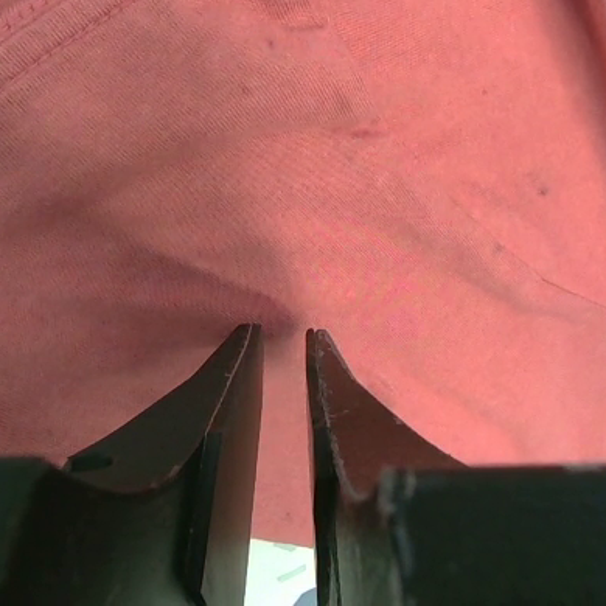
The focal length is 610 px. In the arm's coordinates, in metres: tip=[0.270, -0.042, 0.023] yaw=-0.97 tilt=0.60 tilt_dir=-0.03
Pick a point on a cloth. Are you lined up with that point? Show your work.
Cloth: pixel (456, 115)
Going straight down, the gripper lands at: (270, 320)
Error right in the picture ≈ 0.054 m
Error up in the picture ≈ 0.049 m
Picture right, in the arm's axes = (cos(yaw), sin(yaw)) = (cos(-0.97), sin(-0.97)) = (0.565, -0.825)
Picture up, in the arm's axes = (-sin(yaw), cos(yaw)) = (0.825, 0.565)
Move = error right × picture right + error up × picture up = 0.054 × (0.565, -0.825) + 0.049 × (0.825, 0.565) = (0.071, -0.017) m
Goal = tip + move = (0.270, -0.042) + (0.071, -0.017) = (0.341, -0.059) m
Distance to move = √(0.071² + (-0.017)²) = 0.073 m
Lined up (within 0.02 m)? 0.073 ≥ 0.02, so no
